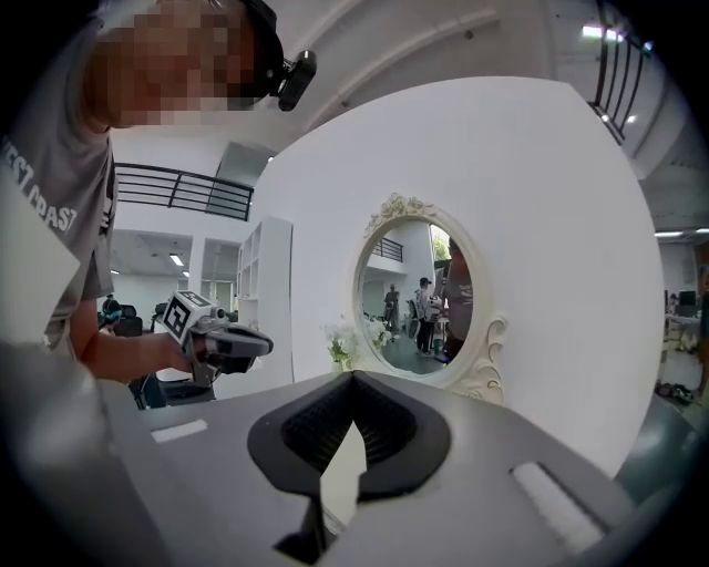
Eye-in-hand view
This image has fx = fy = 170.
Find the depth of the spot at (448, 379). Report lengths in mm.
443 mm.
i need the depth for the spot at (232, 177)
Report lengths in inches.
138.3 in.
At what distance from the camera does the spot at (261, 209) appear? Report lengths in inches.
90.2 in.
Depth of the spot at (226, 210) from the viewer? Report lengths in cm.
301.7 cm.
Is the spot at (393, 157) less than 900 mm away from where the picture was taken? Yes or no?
Yes.
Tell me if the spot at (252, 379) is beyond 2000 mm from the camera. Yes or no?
No.
